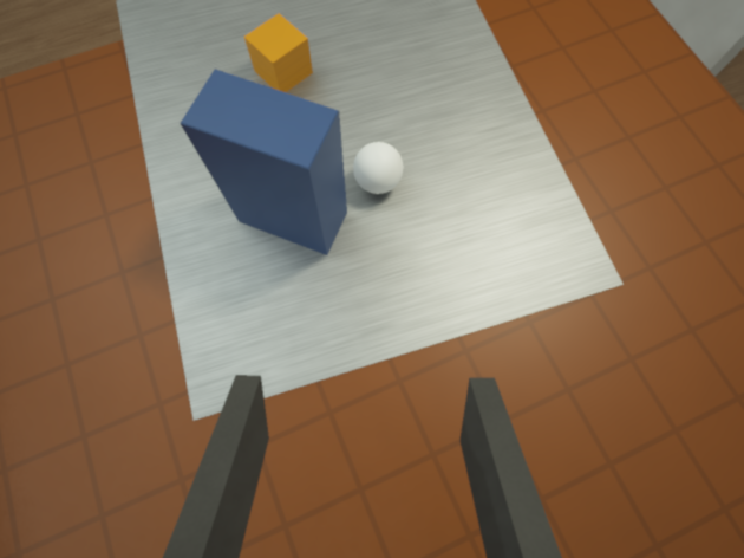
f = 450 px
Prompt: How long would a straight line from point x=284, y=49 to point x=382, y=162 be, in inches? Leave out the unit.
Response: 5.7

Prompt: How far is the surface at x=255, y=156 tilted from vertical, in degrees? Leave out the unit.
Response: 1

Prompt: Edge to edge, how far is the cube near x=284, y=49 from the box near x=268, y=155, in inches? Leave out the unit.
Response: 3.7

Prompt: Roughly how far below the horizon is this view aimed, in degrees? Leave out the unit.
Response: 71

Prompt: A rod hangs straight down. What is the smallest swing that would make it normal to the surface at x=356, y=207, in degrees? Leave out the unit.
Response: 0

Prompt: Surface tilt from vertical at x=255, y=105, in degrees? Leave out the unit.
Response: 90

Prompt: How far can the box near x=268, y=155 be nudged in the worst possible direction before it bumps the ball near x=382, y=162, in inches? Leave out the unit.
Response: 0.8

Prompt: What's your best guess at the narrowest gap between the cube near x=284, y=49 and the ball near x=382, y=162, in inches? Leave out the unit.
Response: 4.4

